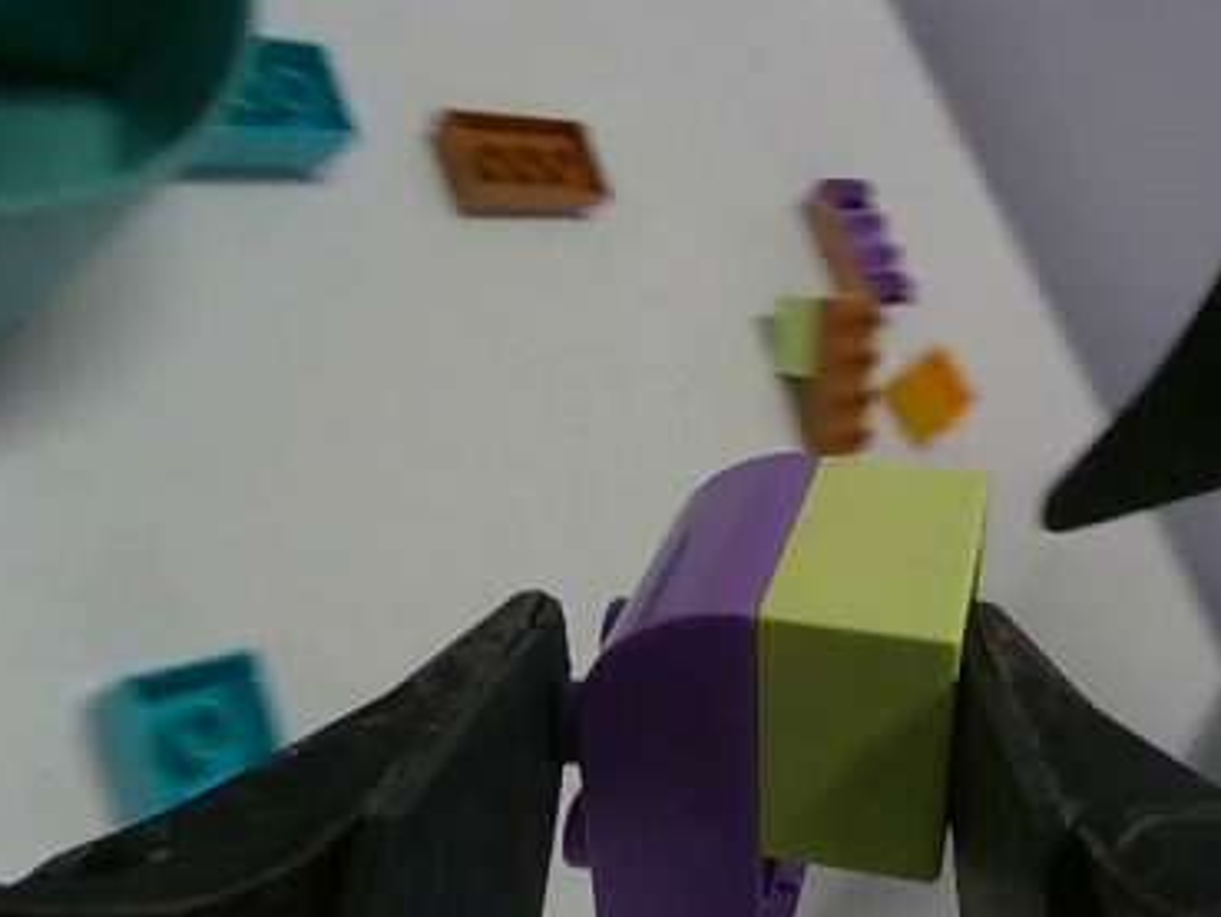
How wide is the lime green lego at (875, 584), for grasping purposes in centimeters?
1.9 centimetres
If you measured from the camera, would the purple plastic brick at (689, 908) or the orange plastic brick at (507, 163) be closer?
the purple plastic brick
Let me know the length of the lime green lego at (875, 584). Report lengths in centimeters.
4.3 centimetres
Which is closer to where the photo was taken from, the lime green lego at (875, 584) or the small teal brick at (190, 726)?
the lime green lego
